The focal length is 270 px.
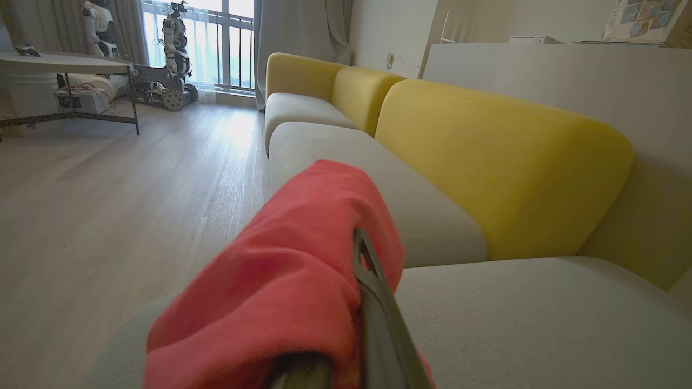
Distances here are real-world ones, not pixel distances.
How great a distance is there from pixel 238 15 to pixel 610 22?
3.37 metres

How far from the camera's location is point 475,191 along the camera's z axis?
31.74 inches

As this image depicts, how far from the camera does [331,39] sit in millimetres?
3026

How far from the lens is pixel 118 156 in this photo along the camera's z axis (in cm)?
151.4

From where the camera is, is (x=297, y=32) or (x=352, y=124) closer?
(x=352, y=124)

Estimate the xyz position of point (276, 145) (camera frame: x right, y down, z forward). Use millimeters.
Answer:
(-309, -218, 1211)

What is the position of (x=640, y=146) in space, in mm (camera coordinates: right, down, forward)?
(757, -123, 660)

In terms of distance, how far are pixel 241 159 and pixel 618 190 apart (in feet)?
5.77

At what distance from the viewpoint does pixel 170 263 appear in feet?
2.91

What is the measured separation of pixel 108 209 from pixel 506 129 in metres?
1.48

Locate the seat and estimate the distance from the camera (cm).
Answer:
(540,324), 42.7 cm

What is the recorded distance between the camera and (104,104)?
2.19 metres

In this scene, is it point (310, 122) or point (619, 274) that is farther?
point (310, 122)

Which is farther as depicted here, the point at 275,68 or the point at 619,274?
the point at 275,68

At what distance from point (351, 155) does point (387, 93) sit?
62.3 cm

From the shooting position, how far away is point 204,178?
1454 millimetres

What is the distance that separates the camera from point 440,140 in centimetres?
98.7

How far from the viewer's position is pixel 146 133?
6.302 ft
